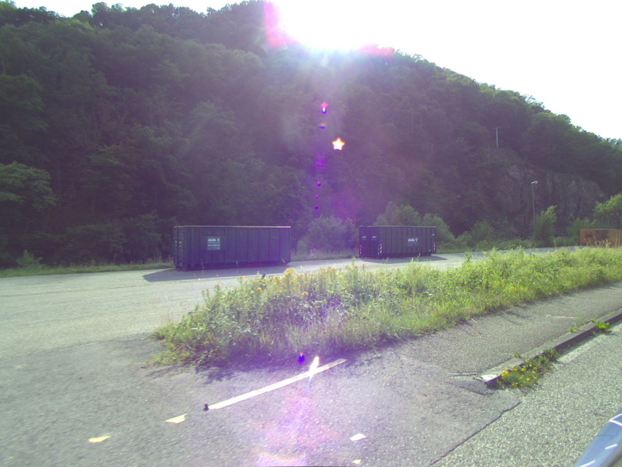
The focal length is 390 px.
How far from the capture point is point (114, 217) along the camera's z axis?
68.2 metres

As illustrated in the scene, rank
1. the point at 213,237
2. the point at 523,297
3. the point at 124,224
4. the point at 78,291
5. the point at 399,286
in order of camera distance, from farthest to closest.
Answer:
the point at 124,224
the point at 213,237
the point at 78,291
the point at 523,297
the point at 399,286

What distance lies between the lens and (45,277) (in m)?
19.1

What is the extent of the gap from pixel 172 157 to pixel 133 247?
17.4m

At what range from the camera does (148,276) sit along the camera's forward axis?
773 inches

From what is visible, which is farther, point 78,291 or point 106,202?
point 106,202

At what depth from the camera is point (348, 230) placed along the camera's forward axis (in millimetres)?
47344

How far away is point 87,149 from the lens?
68.7m

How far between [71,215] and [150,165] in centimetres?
1475

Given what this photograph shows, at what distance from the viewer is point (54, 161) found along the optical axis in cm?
6846

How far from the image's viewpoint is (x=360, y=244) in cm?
3247

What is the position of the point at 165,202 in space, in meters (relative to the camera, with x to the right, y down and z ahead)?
(-26.71, -5.40, 71.08)

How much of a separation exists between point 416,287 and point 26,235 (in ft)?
232

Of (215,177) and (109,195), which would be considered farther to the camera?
(215,177)

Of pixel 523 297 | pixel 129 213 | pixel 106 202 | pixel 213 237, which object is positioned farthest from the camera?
pixel 129 213

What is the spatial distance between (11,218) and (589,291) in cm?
7398

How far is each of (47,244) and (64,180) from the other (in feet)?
42.7

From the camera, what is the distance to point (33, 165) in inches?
2519

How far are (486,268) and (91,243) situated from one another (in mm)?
61863

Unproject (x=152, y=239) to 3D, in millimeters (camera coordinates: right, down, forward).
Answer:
(-25579, 916, 62511)

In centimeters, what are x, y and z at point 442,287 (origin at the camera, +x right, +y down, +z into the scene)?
(249, 98, 732)

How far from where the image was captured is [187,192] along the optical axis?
237 ft

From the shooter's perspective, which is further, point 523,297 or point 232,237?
point 232,237
